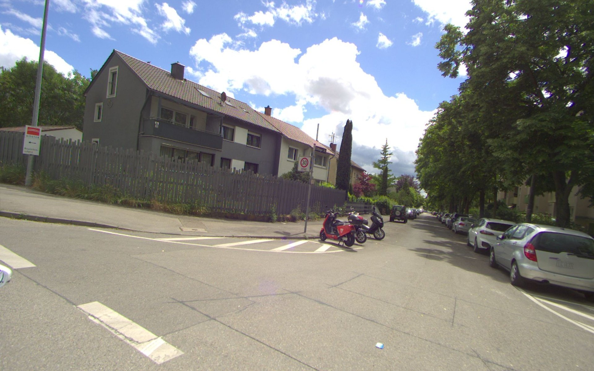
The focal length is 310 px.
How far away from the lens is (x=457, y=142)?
23.6 metres

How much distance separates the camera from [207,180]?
11978 mm

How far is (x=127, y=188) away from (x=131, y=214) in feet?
6.62

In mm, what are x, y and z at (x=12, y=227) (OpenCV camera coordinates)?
(-5894, 671, 6304)

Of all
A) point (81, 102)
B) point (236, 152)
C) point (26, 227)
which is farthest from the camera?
point (81, 102)

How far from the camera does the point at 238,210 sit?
498 inches

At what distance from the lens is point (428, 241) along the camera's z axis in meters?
15.2

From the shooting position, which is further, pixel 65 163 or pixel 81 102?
pixel 81 102

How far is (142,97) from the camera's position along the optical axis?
63.8 feet

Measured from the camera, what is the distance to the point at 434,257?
34.3ft

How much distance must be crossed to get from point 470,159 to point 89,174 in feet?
78.1

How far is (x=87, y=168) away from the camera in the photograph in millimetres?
10849

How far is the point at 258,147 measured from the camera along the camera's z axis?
2807 cm

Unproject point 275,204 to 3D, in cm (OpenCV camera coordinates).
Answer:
(-106, 49, 1400)

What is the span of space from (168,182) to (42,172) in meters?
4.47

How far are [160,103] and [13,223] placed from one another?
588 inches

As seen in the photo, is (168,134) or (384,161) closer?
(168,134)

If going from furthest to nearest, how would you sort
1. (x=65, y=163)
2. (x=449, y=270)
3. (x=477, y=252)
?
1. (x=477, y=252)
2. (x=65, y=163)
3. (x=449, y=270)

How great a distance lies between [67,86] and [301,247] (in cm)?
3215

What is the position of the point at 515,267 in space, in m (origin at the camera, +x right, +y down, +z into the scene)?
(5.50, 1.79, 7.73)

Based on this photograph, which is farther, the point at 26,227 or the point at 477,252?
the point at 477,252

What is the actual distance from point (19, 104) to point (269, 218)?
2886 cm

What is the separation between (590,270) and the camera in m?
6.88
